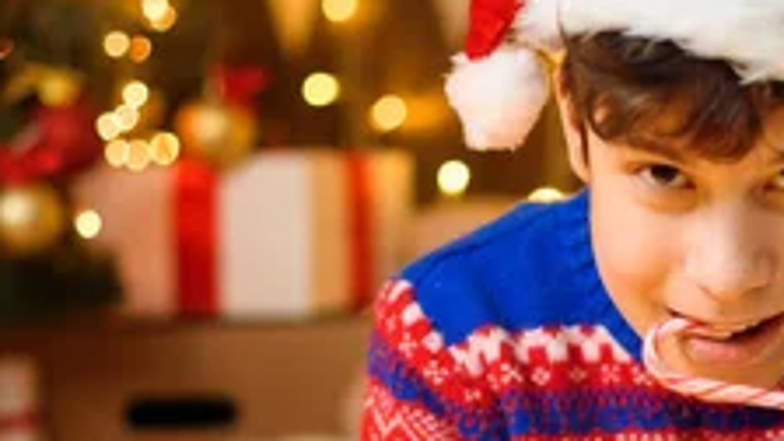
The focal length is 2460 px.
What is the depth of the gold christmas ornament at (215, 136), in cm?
277.0
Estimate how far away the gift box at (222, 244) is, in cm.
277.5
